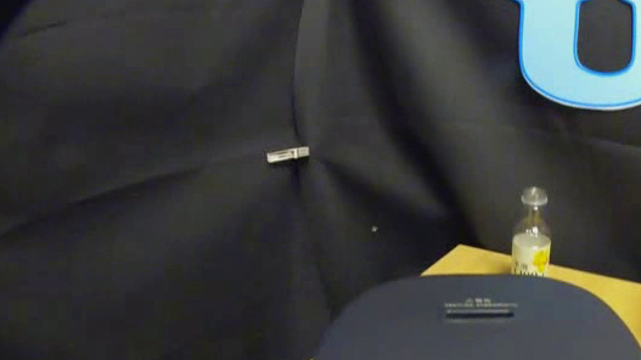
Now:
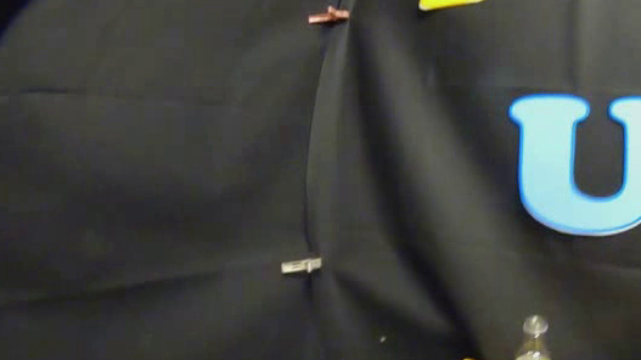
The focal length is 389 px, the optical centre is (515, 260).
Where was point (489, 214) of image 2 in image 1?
[487, 91]
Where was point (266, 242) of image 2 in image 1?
[251, 135]
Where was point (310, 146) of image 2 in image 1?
[299, 39]
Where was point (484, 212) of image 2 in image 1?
[482, 89]
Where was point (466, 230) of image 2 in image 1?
[462, 109]
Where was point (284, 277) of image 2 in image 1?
[269, 168]
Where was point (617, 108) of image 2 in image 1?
out of view
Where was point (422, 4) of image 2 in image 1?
out of view
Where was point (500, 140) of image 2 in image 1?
[499, 21]
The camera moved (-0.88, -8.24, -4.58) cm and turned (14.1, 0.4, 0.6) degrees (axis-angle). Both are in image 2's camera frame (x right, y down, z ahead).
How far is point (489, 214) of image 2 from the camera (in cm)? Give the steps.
In image 1: (487, 91)
Lens distortion: too large to triangulate
Depth by eye ≈ 82.2 cm
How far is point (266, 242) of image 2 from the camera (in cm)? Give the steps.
In image 1: (251, 135)
Lens distortion: too large to triangulate
Depth by eye ≈ 75.9 cm
